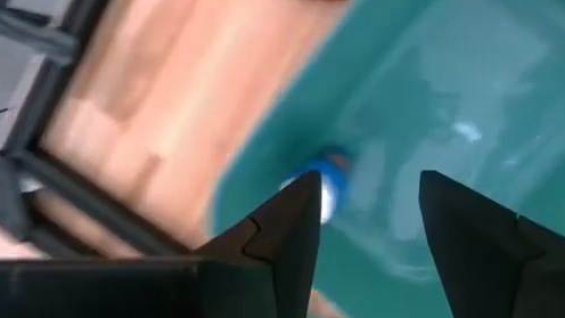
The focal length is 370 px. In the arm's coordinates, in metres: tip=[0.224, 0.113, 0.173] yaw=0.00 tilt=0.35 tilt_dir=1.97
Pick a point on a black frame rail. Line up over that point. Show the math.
Black frame rail: pixel (21, 163)
Spot straight below the gripper: (386, 142)
Gap right in the picture ≈ -0.312 m
Gap up in the picture ≈ -0.017 m
Picture right, in the arm's axes = (cos(yaw), sin(yaw)) = (cos(0.00), sin(0.00)) = (1.000, 0.000)
Picture up, in the arm's axes = (-sin(yaw), cos(yaw)) = (0.000, 1.000)
Move = gap right · picture right + gap up · picture up = -0.312 · (1.000, 0.000) + (-0.017) · (0.000, 1.000) = (-0.312, -0.017) m
Target = tip + move = (0.224, 0.113) + (-0.312, -0.017) = (-0.088, 0.096) m
Length of the move = √((-0.312)² + (-0.017)²) = 0.312 m
Already lined up (within 0.02 m)? 0.312 ≥ 0.02, so no
